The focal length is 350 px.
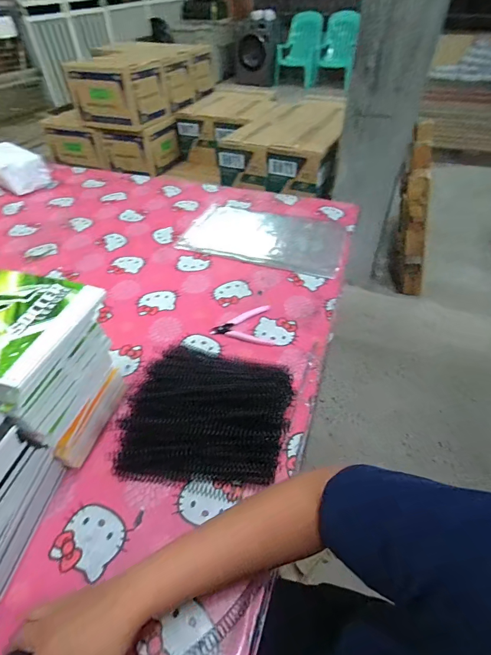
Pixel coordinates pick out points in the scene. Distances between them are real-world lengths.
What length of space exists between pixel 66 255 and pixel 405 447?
1363mm

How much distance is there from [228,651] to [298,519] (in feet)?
0.512

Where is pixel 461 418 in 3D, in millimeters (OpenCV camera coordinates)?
(858, 363, 1376)

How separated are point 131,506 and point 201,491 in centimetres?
9.1

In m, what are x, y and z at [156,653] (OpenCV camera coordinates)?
(-0.092, 0.334, 0.354)

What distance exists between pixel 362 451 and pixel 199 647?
1.149m

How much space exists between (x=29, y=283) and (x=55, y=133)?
2.324m

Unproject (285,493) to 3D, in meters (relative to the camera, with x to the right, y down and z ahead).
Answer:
(0.042, 0.177, 0.369)

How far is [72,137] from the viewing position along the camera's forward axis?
2.144 metres

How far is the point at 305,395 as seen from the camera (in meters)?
0.568

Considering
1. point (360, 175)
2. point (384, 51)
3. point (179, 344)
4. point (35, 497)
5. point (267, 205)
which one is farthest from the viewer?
point (360, 175)

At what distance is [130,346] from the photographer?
64.7cm

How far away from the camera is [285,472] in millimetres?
479

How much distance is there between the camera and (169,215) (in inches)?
39.20

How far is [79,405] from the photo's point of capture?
460mm

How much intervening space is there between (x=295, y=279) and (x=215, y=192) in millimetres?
513

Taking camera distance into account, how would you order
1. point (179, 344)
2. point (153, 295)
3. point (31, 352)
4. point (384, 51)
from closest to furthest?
1. point (31, 352)
2. point (179, 344)
3. point (153, 295)
4. point (384, 51)

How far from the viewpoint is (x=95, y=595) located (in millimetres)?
324

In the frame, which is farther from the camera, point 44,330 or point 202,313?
point 202,313

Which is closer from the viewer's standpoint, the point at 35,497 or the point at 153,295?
the point at 35,497

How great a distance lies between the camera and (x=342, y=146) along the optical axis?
1.598 m

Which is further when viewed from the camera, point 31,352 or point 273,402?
point 273,402

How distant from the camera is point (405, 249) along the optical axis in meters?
1.838
